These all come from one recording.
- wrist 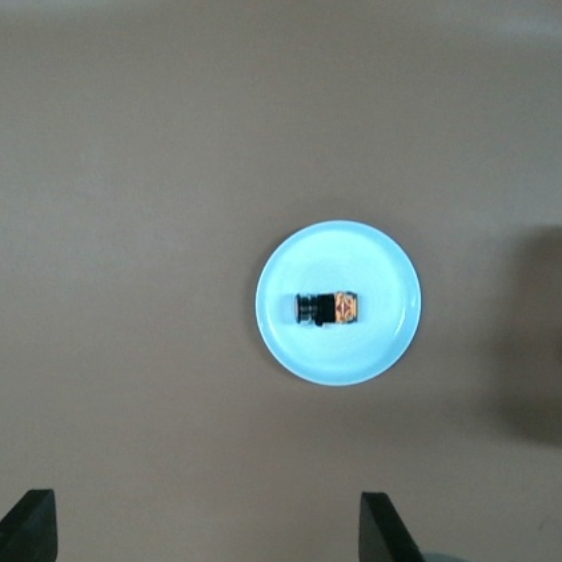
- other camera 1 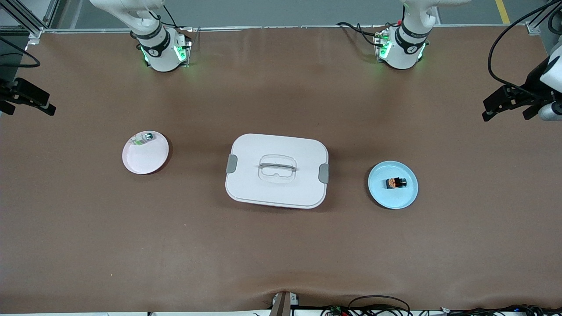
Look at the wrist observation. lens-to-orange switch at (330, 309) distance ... 57.0 cm
